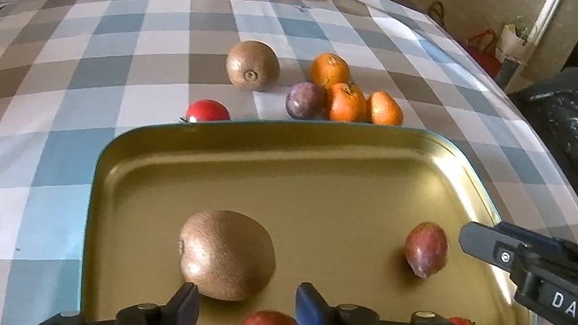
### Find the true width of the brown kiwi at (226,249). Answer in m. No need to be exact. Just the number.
0.05

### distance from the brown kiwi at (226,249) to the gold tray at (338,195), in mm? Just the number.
123

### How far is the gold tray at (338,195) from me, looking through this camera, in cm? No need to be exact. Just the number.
26

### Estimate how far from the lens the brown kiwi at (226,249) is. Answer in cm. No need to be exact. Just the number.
18

